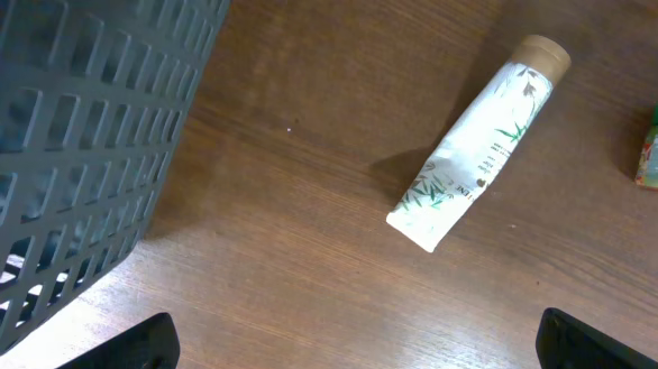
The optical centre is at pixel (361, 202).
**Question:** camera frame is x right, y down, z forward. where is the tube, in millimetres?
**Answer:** [97, -37, 337]

